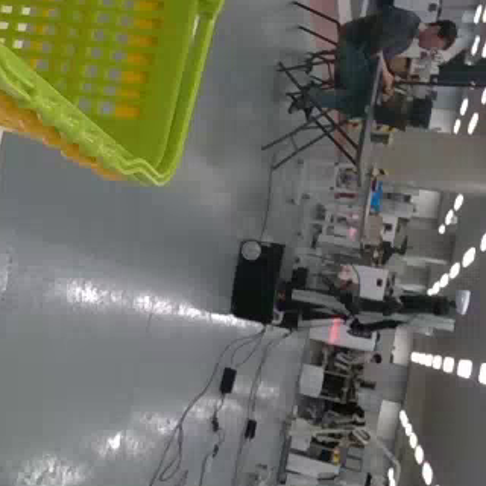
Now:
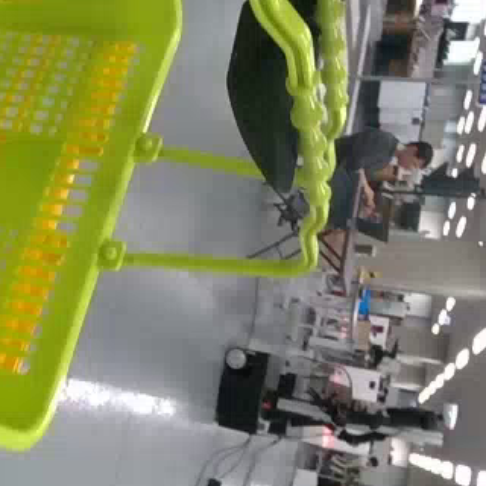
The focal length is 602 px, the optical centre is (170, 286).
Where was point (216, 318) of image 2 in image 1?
[232, 215]
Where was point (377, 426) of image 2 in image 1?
[390, 313]
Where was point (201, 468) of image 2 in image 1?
[218, 357]
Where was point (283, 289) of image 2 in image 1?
[295, 185]
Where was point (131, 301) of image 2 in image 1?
[153, 186]
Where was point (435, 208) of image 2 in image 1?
[446, 105]
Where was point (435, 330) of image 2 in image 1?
[441, 230]
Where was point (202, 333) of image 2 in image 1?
[219, 224]
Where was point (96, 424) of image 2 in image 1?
[123, 307]
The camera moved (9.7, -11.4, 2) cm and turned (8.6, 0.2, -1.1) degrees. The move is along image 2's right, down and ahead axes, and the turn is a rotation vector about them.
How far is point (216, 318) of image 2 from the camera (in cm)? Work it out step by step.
In image 1: (232, 215)
Lens distortion: small
With the camera's turn undone = (232, 215) rotated by (-8.6, -0.2, 1.1) degrees = (230, 307)
Disparity in x = 230 - 216 = 14 px
Pixels from centre = 230 - 170 = 60 px
Depth = (focal length * move right - pixels from centre * move ahead) / disparity = (602 * 9.7 - 60 * 2) / 14 = (5839.4 - 120) / 14 = 5719.4 / 14 = 408.5 cm
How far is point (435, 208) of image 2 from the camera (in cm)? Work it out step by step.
In image 1: (446, 105)
Lens distortion: small
With the camera's turn undone = (446, 105) rotated by (-8.6, -0.2, 1.1) degrees = (437, 205)
Disparity in y = 205 - 208 = -3 px, too small to triangulate
Depth by eye ~ 904.7 cm
